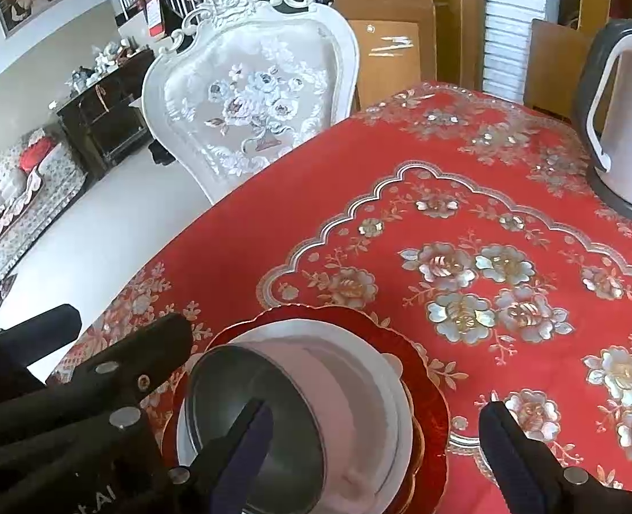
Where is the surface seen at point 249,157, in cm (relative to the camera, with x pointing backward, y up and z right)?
(-83.0, 24.6, -16.6)

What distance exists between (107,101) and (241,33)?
2.696m

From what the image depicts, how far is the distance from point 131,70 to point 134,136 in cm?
63.5

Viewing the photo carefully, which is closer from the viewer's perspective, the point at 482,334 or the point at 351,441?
the point at 351,441

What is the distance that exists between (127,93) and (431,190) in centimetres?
323.9

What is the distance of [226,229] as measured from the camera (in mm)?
438

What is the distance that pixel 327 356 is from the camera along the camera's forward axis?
217 mm

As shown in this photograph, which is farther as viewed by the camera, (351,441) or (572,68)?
(572,68)

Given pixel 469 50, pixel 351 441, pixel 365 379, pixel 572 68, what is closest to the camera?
pixel 351 441

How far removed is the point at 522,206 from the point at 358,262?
0.680 ft

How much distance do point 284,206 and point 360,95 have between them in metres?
0.989

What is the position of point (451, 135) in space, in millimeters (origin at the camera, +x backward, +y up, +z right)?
(-482, 191, 196)

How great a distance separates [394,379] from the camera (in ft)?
0.660

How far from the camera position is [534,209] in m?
0.349

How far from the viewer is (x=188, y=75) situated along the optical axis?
26.25 inches

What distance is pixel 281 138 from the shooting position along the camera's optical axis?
823mm

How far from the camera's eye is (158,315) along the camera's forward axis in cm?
36.8

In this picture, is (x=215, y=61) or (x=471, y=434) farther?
(x=215, y=61)

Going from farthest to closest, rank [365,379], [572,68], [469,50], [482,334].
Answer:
[469,50]
[572,68]
[482,334]
[365,379]

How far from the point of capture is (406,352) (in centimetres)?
22.4

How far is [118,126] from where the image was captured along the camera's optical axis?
270.3 cm

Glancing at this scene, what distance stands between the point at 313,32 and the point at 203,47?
0.237m

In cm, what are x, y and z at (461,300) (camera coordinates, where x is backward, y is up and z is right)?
(-29.2, -3.7, 13.0)
